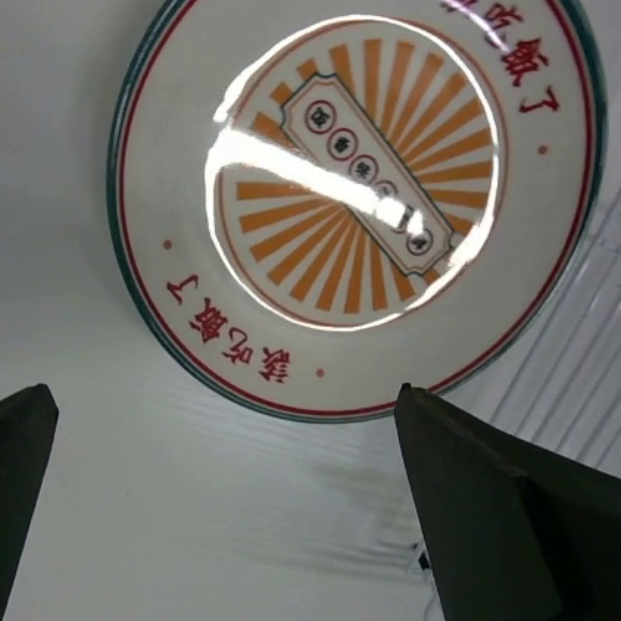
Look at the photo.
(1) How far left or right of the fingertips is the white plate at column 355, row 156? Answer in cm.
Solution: 5.1 right
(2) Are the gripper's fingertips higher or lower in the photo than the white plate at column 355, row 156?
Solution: lower
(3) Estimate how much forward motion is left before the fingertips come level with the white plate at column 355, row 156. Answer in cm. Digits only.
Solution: 11.8
